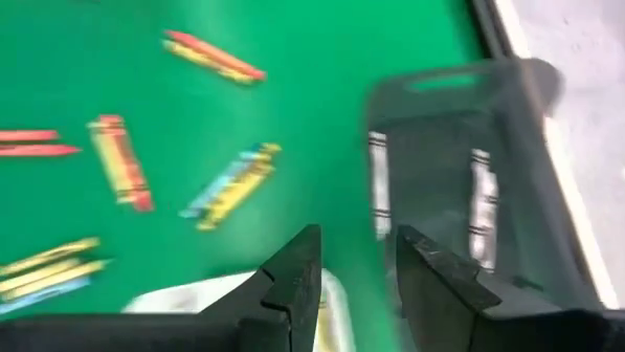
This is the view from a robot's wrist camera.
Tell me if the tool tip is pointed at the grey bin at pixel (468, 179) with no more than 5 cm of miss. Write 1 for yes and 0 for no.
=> 0
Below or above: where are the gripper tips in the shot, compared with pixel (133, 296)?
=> above
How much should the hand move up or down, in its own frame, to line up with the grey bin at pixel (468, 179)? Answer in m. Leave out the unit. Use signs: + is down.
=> 0.044
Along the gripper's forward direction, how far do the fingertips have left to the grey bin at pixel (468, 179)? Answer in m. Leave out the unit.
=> 0.183
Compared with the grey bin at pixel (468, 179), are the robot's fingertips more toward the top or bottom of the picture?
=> bottom
